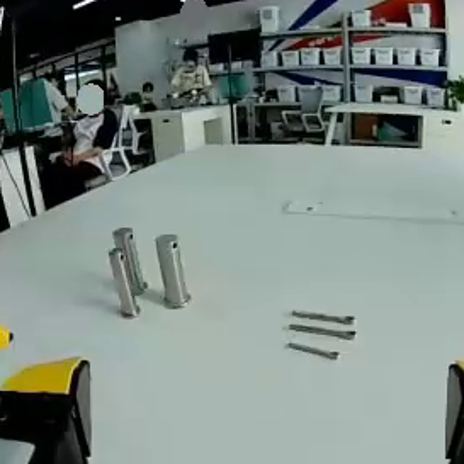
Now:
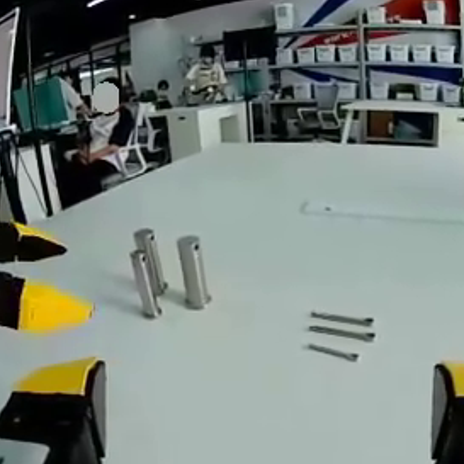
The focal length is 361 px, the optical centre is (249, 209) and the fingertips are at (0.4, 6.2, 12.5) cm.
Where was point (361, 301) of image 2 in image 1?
[343, 300]
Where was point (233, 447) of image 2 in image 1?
[215, 447]
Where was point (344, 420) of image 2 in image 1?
[327, 419]
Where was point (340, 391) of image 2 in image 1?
[325, 390]
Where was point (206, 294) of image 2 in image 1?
[185, 293]
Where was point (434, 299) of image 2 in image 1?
[418, 298]
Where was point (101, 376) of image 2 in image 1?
[85, 375]
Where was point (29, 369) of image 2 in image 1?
[15, 369]
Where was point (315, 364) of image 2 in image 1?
[299, 363]
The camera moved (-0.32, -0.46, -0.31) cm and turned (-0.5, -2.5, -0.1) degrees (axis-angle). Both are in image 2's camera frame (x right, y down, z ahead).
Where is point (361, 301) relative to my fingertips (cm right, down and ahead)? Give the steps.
Same point in image 1: (343, 300)
Lens distortion: small
Without the rotation = (343, 300) rotated by (0.5, 2.5, 0.1) degrees = (360, 298)
Disparity in y = 298 - 301 = -3 px, too small to triangulate
Estimated depth ≈ 30.7 cm
Right of the camera ≈ 10.0 cm
Down from the camera ≈ 8.3 cm
From the fingertips = (right, down, depth) - fingertips = (10.0, 8.3, 30.7) - (0.4, 6.2, 12.5) = (9.6, 2.1, 18.2) cm
If I closed now, would that point be between the fingertips? no
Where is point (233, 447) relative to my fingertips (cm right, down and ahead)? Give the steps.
Same point in image 1: (215, 447)
Lens distortion: too large to triangulate
Estimated depth ≈ 17.6 cm
Right of the camera ≈ -0.9 cm
Down from the camera ≈ 13.8 cm
From the fingertips = (right, down, depth) - fingertips = (-0.9, 13.8, 17.6) - (0.4, 6.2, 12.5) = (-1.3, 7.6, 5.1) cm
If I closed now, would that point be between the fingertips? no
